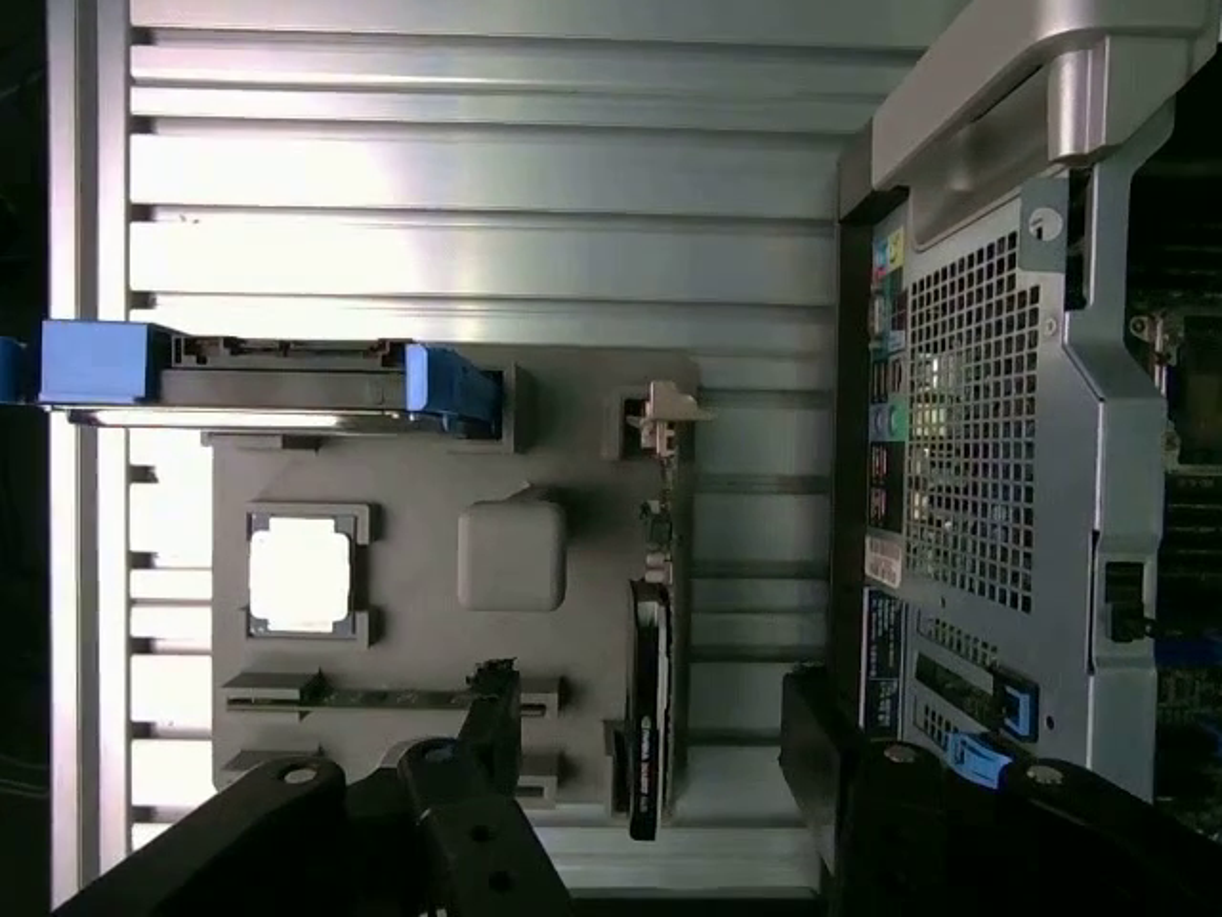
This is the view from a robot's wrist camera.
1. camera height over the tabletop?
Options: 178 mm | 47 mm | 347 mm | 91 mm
347 mm
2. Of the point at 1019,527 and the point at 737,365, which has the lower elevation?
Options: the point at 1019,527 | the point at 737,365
the point at 737,365
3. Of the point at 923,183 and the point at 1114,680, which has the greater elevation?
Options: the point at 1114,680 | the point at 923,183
the point at 1114,680
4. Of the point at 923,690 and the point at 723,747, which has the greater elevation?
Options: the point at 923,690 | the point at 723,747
the point at 923,690
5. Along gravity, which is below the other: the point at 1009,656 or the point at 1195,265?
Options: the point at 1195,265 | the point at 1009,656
the point at 1195,265
